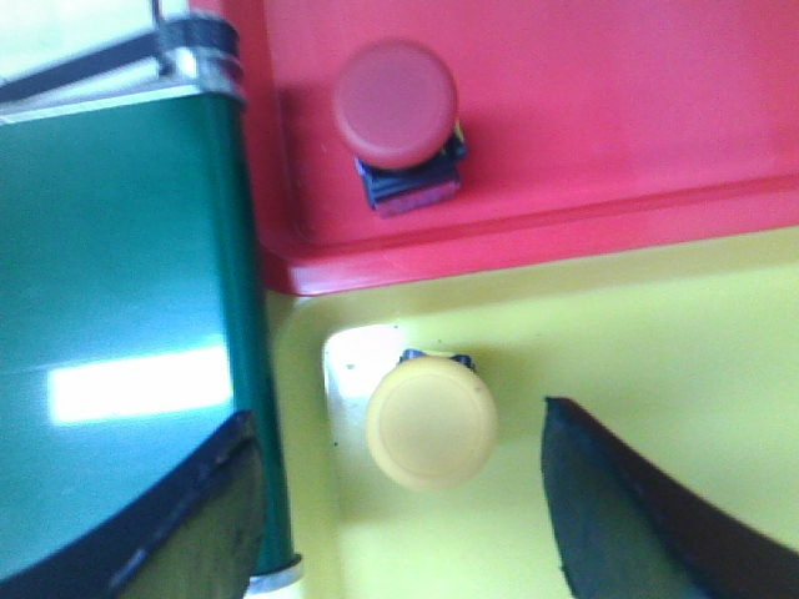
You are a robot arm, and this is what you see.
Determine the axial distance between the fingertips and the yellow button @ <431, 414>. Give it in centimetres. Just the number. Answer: 6
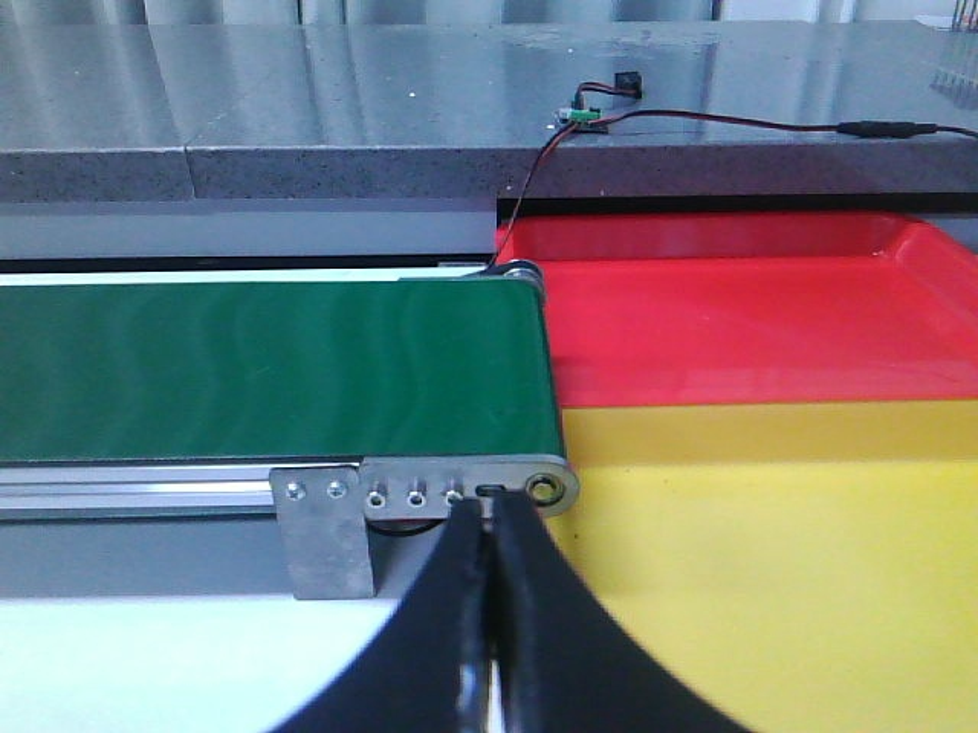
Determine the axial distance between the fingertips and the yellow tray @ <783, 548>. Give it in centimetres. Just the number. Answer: 18
